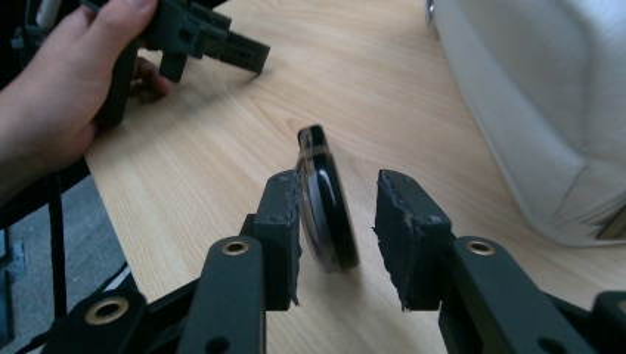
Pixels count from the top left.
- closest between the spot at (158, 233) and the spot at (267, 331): the spot at (267, 331)
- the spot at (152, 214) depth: 19.2 cm
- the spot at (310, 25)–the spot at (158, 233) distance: 23.1 cm
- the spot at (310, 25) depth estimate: 30.4 cm
